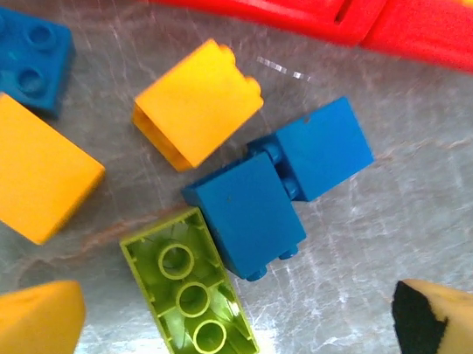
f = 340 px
Taking the camera as the origin, where is the loose small plastic legos? Express it as x, y, z in inches along x right, y down, z forward.
Answer: (-0.4, -0.9, 5.0)
